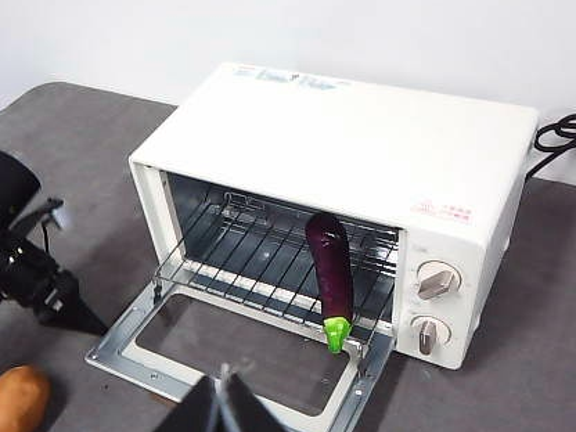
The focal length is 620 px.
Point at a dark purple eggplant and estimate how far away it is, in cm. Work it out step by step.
Position in the image: (330, 276)
Opposite edges: (317, 284), (351, 278)
Size in the image = sqrt((351 - 317)^2 + (284 - 278)^2) = 35 px
Actual size: about 3.4 cm
Distance from the camera = focal length * actual size / size in the image = 620 * 3.4 / 35 = 60.2 cm
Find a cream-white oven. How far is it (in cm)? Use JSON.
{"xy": [363, 133], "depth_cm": 62.7}
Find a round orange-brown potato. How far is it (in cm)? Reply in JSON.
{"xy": [13, 406], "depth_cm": 63.4}
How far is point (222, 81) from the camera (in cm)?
73.5
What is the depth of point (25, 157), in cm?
103.4
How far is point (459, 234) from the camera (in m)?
0.512
